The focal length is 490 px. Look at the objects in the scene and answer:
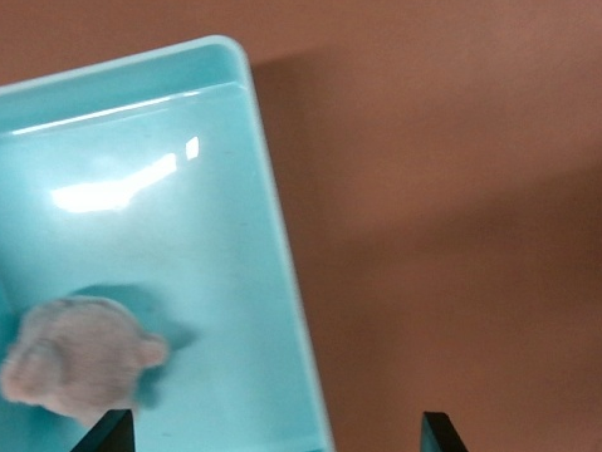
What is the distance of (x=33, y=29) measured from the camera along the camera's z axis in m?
0.344

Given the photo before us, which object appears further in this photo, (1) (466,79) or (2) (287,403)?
(2) (287,403)

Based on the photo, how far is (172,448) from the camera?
39.9 cm

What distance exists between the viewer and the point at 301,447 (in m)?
0.399

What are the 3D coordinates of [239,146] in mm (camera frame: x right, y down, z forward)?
(-44, -57, 356)

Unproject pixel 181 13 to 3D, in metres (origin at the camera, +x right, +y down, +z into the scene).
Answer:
(-0.082, -0.145, 0.342)

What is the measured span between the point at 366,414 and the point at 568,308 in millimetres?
184

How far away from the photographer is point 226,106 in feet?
1.150

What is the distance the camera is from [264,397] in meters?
0.391

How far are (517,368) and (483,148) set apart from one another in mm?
181

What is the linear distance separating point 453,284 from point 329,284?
96mm

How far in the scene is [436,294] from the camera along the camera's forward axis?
0.377 meters

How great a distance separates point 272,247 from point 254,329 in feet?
0.222

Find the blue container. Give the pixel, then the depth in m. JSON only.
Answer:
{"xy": [280, 313], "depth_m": 0.378}

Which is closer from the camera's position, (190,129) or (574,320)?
(190,129)

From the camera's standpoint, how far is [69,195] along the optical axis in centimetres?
36.2

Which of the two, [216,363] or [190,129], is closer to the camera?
[190,129]

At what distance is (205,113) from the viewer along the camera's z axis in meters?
0.352
